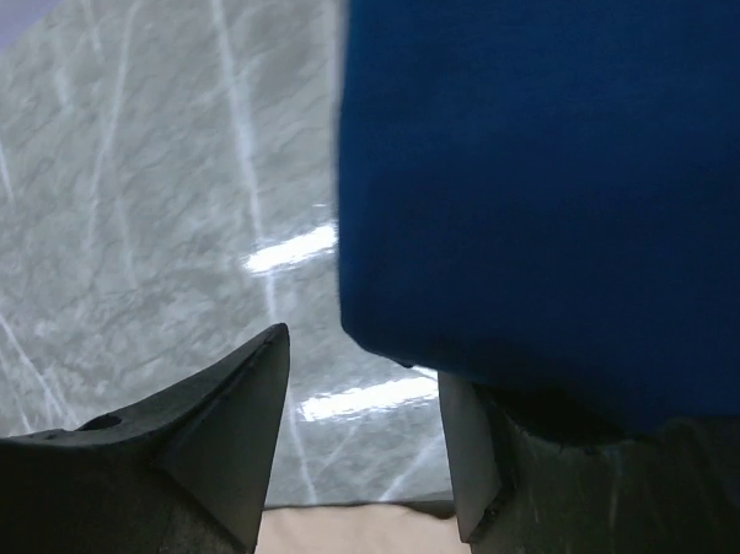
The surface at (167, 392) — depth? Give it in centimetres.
9.4 centimetres
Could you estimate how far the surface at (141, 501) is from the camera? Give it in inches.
2.4 inches
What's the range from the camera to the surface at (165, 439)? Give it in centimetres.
6.8 centimetres
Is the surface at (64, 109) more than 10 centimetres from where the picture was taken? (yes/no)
yes
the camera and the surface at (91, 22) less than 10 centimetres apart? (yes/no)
no
